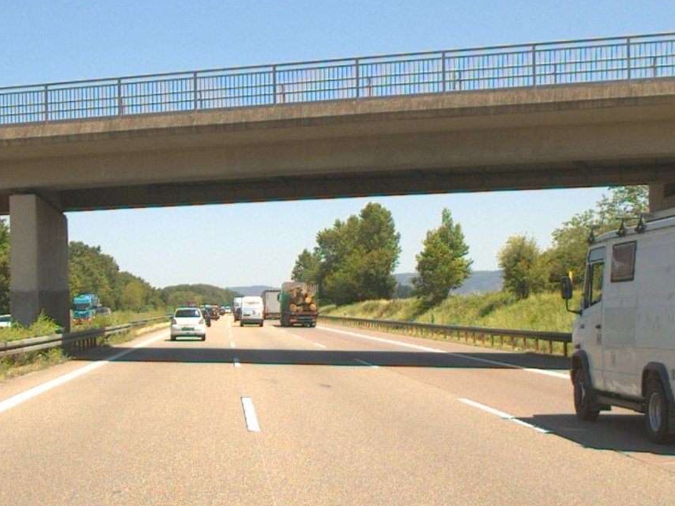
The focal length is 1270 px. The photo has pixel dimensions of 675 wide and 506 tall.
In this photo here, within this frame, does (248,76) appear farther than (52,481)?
Yes

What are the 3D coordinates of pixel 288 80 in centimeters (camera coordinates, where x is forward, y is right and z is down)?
(3594, -139, -463)

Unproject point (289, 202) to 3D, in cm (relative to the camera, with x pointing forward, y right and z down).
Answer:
(4589, -174, -177)

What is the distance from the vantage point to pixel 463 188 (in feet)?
143

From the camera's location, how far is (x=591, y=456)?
1356cm

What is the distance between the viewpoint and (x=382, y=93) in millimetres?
35308

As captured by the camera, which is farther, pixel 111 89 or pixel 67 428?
pixel 111 89

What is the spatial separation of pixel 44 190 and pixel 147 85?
6169mm

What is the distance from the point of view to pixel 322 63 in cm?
3579

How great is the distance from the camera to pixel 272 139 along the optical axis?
1481 inches

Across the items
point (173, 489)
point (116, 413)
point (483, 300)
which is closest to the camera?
point (173, 489)

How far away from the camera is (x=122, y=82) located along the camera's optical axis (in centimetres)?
3723

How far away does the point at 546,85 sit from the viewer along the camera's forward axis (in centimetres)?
3431

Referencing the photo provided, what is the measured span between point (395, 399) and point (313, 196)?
76.7ft

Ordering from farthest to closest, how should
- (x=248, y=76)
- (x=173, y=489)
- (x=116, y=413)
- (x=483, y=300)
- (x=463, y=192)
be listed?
(x=483, y=300) > (x=463, y=192) > (x=248, y=76) > (x=116, y=413) > (x=173, y=489)

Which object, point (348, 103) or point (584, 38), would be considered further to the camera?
point (348, 103)

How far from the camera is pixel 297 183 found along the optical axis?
146 feet

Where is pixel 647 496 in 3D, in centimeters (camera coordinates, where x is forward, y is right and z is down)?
(1081, 259, 195)

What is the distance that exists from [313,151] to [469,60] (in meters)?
5.69

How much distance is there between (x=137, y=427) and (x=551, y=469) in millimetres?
6053

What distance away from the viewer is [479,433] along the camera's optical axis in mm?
16007

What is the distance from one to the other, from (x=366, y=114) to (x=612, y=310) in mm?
18572

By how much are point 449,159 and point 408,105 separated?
2736 mm
